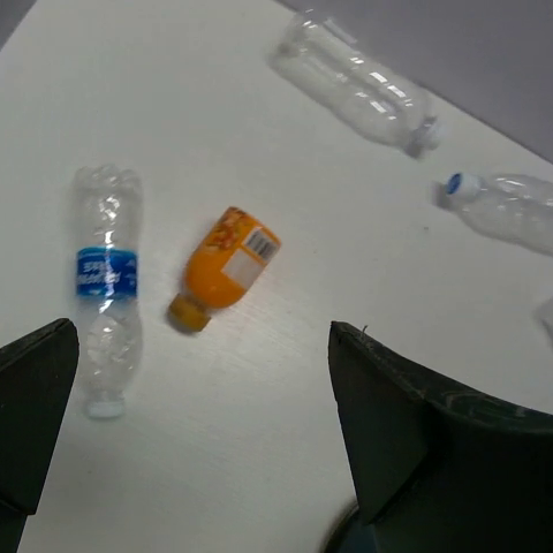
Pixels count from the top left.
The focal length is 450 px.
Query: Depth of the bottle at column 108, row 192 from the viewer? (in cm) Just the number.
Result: 41.4
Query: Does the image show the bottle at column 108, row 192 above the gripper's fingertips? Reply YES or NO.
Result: YES
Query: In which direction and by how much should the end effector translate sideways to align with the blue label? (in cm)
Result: left by 9.2
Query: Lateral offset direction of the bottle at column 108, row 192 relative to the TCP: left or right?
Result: left
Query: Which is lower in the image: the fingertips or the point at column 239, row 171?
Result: the fingertips
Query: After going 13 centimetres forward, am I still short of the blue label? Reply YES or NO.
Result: YES
